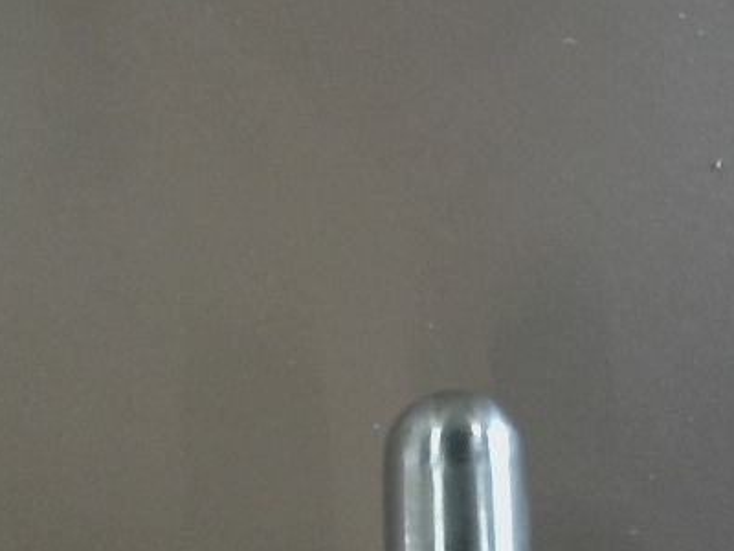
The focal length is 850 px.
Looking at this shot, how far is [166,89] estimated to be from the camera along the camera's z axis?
0.696 feet

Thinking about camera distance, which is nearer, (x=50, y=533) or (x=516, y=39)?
(x=50, y=533)

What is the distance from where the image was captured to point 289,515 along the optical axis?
0.184 m

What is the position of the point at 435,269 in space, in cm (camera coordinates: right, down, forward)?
(1.6, -0.1, 20.1)

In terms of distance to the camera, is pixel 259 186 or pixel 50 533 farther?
pixel 259 186

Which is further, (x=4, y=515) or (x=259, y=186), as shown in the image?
(x=259, y=186)

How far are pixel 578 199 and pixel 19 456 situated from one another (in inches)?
5.55

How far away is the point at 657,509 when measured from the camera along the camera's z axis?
0.187 metres

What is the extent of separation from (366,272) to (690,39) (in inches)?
4.14

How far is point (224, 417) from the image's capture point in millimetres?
190

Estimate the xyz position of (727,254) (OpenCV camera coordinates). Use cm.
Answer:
(8.7, -0.5, 20.5)

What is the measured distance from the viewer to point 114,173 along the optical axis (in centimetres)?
20.6

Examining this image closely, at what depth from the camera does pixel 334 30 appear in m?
0.218

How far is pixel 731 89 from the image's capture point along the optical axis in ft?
0.712

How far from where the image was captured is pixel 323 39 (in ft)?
0.713

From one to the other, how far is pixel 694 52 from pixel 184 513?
0.169 meters

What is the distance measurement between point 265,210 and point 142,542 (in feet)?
0.261

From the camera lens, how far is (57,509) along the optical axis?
0.184 metres

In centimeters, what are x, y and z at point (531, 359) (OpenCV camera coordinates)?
(3.8, 1.9, 19.5)

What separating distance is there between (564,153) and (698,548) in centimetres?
9.8

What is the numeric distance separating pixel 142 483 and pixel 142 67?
0.100 meters
